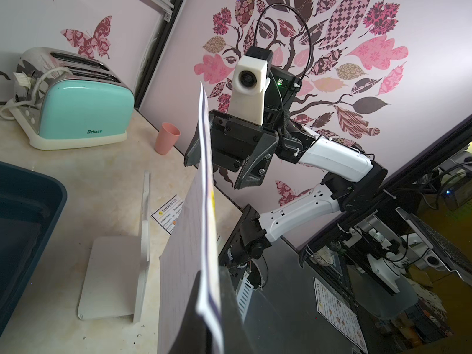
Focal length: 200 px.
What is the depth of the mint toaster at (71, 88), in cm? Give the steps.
Actual span ≈ 25.1 cm
Endpoints: (57, 149), (79, 55)
Apparent span = √((79 - 57)² + (149 - 55)²) = 97 px
Depth = focal length × actual span / apparent span = 200 × 25.1 / 97 = 51.8 cm
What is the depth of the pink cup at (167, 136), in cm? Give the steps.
Actual span ≈ 12.0 cm
Endpoints: (161, 154), (172, 125)
Apparent span = √((172 - 161)² + (154 - 125)²) = 31 px
Depth = focal length × actual span / apparent span = 200 × 12.0 / 31 = 77.4 cm
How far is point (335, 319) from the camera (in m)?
0.679
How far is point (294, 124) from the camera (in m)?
0.364
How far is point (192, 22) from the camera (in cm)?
80.7
